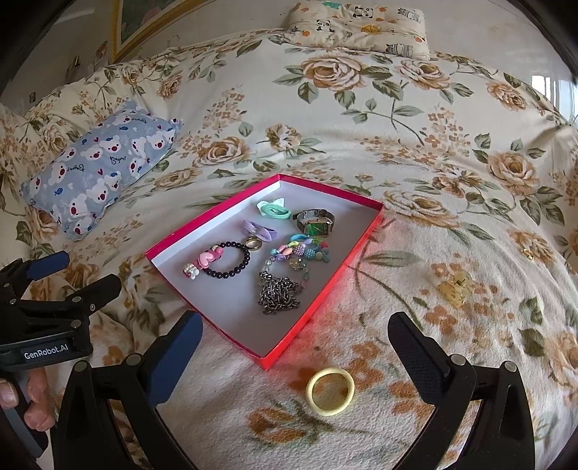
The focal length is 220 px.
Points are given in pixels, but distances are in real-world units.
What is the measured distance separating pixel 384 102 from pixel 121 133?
85.9 cm

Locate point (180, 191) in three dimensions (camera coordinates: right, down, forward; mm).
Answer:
(-249, -122, 440)

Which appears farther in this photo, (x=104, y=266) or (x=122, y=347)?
(x=104, y=266)

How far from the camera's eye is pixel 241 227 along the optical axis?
0.32 meters

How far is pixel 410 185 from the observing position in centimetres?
37.3

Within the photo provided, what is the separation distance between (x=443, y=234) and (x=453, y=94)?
580 millimetres

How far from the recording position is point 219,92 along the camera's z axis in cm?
54.1

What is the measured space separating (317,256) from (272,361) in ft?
0.45

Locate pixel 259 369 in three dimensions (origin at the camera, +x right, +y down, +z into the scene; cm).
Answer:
(-2.8, 10.6, 16.9)

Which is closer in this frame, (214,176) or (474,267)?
(474,267)

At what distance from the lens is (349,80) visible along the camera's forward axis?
0.49 m

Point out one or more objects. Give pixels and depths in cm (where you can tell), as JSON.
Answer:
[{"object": "black bead bracelet", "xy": [226, 261]}, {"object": "watch", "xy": [316, 222], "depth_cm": 29.7}, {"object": "mint hair tie", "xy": [274, 209]}, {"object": "red box", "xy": [284, 265], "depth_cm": 26.6}, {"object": "yellow hair tie", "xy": [330, 391]}, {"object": "dark chain", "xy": [280, 295]}]

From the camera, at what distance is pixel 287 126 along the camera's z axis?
57.4 centimetres

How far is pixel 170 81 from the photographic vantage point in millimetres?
562

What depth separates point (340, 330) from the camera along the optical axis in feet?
0.62

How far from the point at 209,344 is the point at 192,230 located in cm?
19.0

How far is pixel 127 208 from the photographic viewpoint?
1.451ft

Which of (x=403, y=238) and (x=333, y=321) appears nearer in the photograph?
(x=333, y=321)
